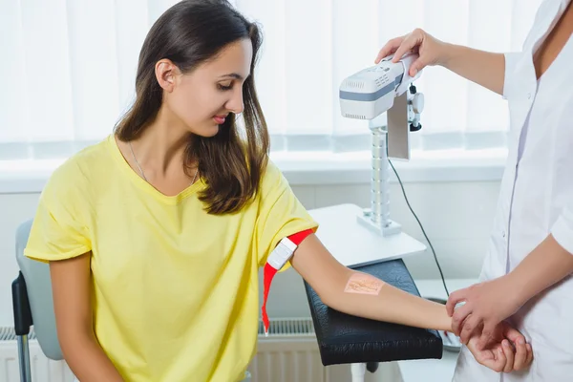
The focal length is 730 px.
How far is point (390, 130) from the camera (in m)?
1.498
